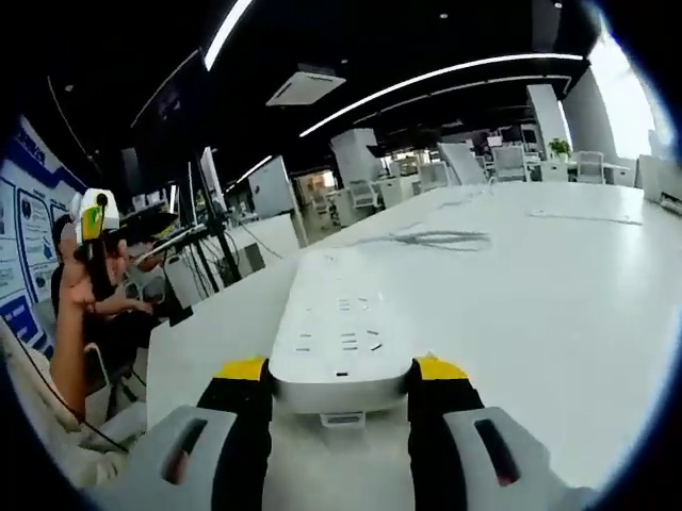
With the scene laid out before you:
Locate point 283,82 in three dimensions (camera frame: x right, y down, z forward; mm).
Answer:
(-744, -2339, 2217)

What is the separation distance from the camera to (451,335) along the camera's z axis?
139mm

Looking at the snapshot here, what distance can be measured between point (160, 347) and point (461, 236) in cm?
47.1

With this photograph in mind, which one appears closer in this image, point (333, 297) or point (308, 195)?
point (333, 297)

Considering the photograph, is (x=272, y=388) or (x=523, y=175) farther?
(x=523, y=175)

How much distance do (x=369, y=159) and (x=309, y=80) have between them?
3.01m

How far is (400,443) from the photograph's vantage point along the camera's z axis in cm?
7.8

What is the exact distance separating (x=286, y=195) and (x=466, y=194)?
193.6cm

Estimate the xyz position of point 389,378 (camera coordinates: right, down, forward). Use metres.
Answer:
(0.021, 0.052, 0.087)

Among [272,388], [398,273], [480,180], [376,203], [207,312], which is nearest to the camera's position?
[272,388]

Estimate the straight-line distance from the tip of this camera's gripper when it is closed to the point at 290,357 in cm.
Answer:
4.6

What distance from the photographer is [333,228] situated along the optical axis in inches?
185.68

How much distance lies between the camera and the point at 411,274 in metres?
0.25

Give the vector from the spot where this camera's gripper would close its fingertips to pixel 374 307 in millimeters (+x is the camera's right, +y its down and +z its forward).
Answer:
(11, -24, 17)

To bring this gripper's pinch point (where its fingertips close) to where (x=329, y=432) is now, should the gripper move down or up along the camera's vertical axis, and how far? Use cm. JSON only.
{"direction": "down", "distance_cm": 3.8}

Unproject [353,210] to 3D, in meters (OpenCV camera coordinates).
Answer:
(0.244, -0.926, 4.175)

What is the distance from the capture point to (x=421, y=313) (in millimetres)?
177

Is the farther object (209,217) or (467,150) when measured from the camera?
(467,150)

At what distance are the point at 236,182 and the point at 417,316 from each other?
16.791ft

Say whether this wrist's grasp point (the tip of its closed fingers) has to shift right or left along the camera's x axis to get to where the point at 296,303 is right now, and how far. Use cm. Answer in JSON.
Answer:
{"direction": "left", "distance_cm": 4.2}

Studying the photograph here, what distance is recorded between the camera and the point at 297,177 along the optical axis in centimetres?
477.6

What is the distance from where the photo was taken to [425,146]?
11.334 ft

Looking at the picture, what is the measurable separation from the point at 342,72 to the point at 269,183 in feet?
6.85

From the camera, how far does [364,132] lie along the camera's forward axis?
4.95 m

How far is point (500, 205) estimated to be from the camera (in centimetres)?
42.8

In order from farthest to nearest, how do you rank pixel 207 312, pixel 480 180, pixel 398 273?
pixel 480 180 → pixel 207 312 → pixel 398 273

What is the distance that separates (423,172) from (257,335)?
12.483ft
